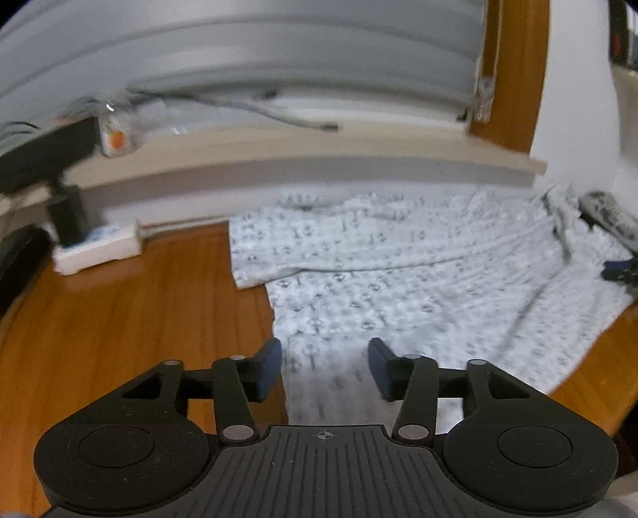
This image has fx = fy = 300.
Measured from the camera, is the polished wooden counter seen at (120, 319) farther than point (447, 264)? No
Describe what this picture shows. A black gripper is in front of a brown wooden surface where a white cloth with a small dark pattern lies spread out below a pale ledge.
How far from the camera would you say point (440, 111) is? 18.6 inches
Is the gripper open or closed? The gripper is open.
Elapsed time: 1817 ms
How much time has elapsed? The elapsed time is 1817 ms.
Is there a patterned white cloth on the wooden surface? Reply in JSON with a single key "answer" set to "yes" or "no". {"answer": "yes"}
